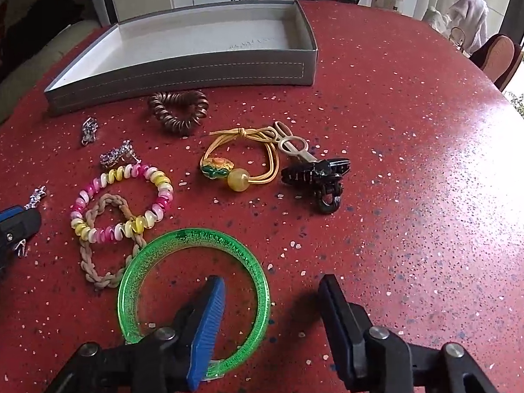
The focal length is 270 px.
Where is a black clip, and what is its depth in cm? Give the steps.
Location: (321, 177)
Edges: (314, 162), (322, 213)
Apparent size = sqrt((322 - 314)**2 + (213 - 162)**2) = 52 px
True size ~ 2.9 cm
Depth = focal length * true size / apparent size = 270 * 2.9 / 52 = 15.1 cm
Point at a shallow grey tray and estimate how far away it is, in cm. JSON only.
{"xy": [249, 42], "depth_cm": 26.5}
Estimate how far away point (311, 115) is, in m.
0.196
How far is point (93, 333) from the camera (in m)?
0.112
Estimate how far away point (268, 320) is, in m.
0.110
